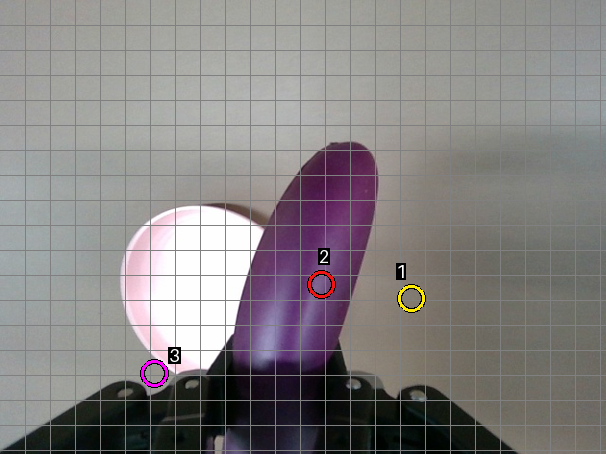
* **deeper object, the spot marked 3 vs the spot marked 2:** The spot marked 3.
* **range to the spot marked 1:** 338 millimeters.
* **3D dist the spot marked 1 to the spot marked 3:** 315 millimeters.
